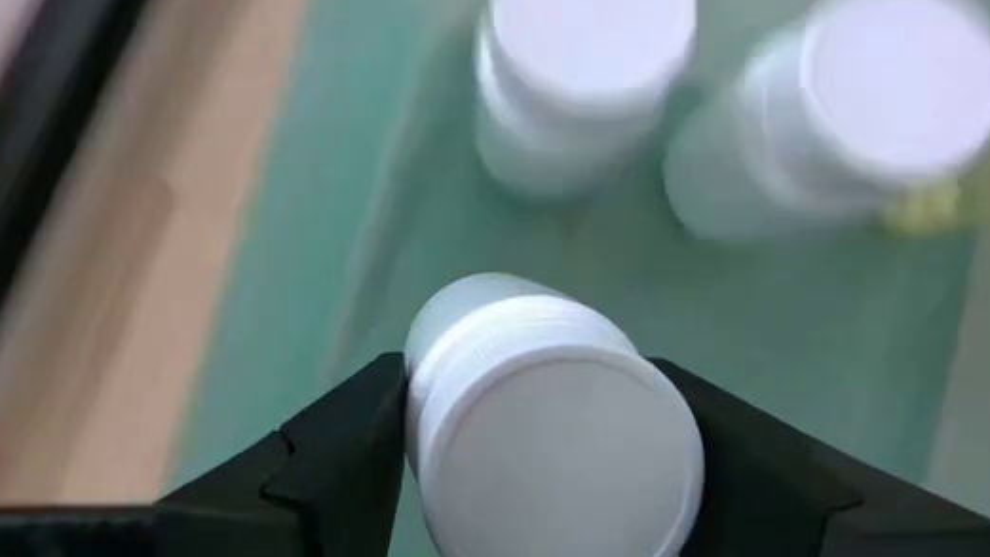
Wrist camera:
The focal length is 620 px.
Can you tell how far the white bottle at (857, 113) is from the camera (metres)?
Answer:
approximately 0.104m
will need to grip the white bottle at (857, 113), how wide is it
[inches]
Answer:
approximately 1.4in
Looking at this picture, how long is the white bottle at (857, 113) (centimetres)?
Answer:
approximately 7.6cm
